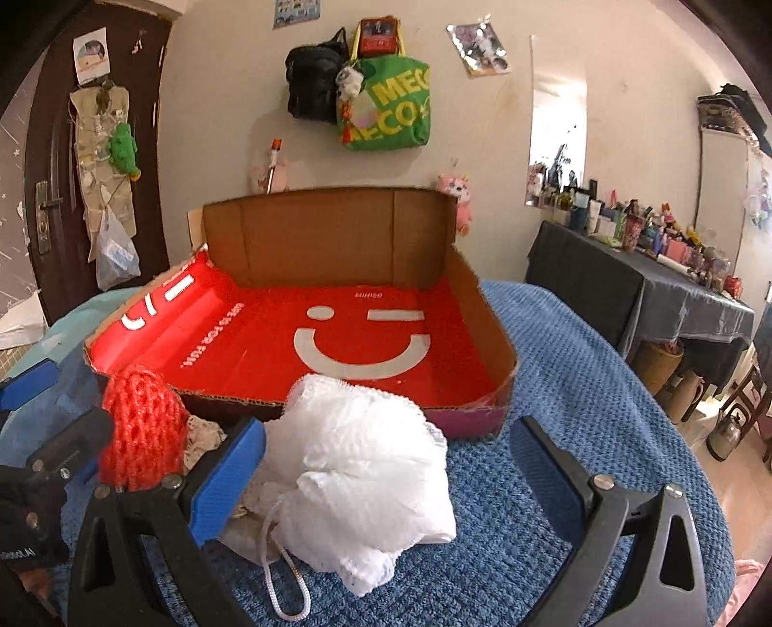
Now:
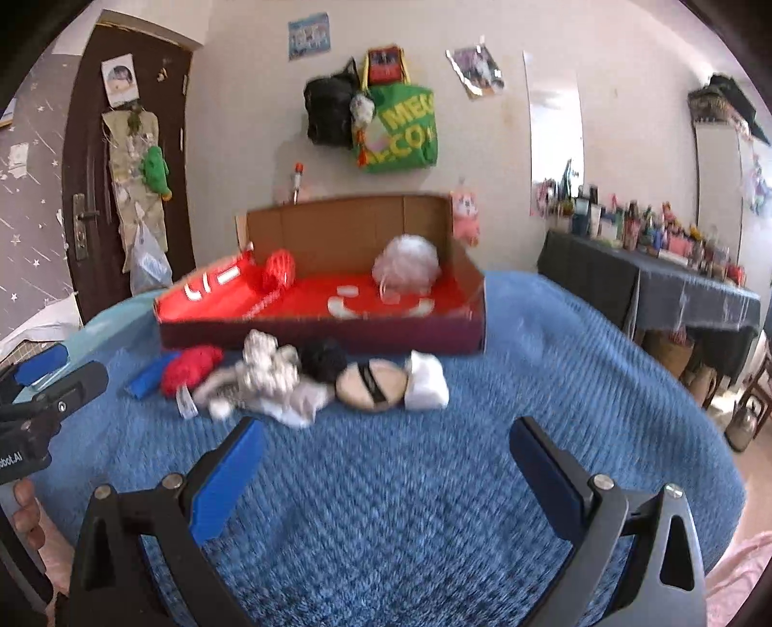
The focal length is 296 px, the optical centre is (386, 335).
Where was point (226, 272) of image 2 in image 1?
[175, 285]
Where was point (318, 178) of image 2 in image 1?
[297, 154]
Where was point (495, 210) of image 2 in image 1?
[488, 197]
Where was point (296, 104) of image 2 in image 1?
[278, 75]
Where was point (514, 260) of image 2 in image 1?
[505, 250]
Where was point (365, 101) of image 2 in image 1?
[354, 73]
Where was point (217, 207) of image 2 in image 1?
[189, 186]
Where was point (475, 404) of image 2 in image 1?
[488, 527]
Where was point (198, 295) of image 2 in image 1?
[140, 323]
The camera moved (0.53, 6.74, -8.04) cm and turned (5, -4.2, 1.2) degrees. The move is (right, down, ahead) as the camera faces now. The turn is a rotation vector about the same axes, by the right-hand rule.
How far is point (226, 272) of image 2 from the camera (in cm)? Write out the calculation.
In image 1: (175, 285)
Lens distortion: too large to triangulate
Estimated depth: about 41.0 cm
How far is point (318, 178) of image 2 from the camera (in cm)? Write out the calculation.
In image 1: (297, 154)
Lens distortion: too large to triangulate
Estimated depth: about 115.0 cm
